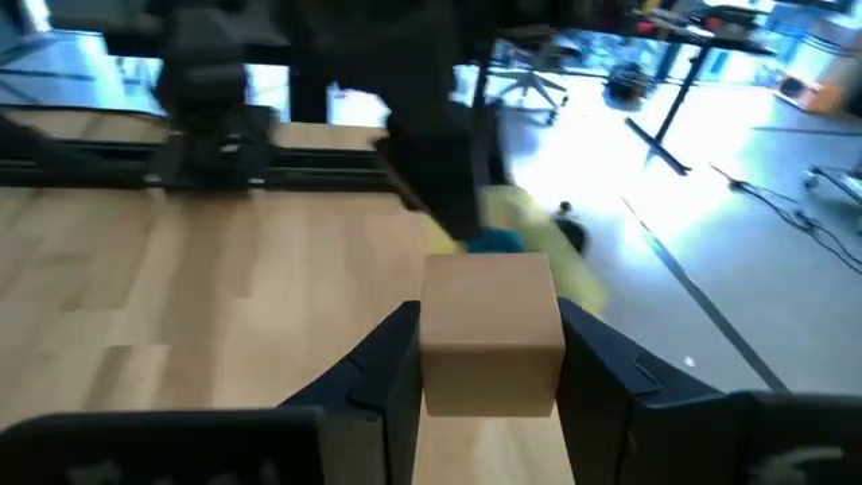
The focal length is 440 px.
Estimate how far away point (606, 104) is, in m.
3.63
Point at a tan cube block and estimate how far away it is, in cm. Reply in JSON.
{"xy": [492, 344], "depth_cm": 8.7}
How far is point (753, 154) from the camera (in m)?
3.34
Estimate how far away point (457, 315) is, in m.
0.09
